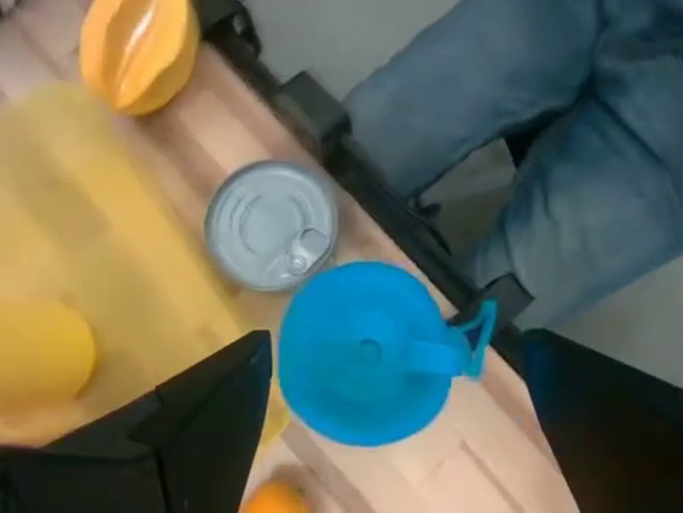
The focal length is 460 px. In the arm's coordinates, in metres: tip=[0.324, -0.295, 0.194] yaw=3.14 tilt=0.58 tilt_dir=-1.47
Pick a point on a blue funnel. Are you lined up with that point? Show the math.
Blue funnel: at (363, 351)
Where the gripper would land: (404, 344)
Error right in the picture: about -0.011 m
Error up in the picture: about -0.002 m
Picture right, in the arm's axes = (cos(yaw), sin(yaw)) = (cos(3.14), sin(3.14)) = (-1.000, 0.002)
Picture up, in the arm's axes = (-sin(yaw), cos(yaw)) = (-0.002, -1.000)
Move = error right * picture right + error up * picture up = -0.011 * (-1.000, 0.002) + (-0.002) * (-0.002, -1.000) = (0.011, 0.002) m
New position = tip + move = (0.324, -0.295) + (0.011, 0.002) = (0.335, -0.293) m
Distance to move = sqrt(0.011^2 + 0.002^2) = 0.011 m
Lined up (within 0.02 m)? 0.011 < 0.02, so yes
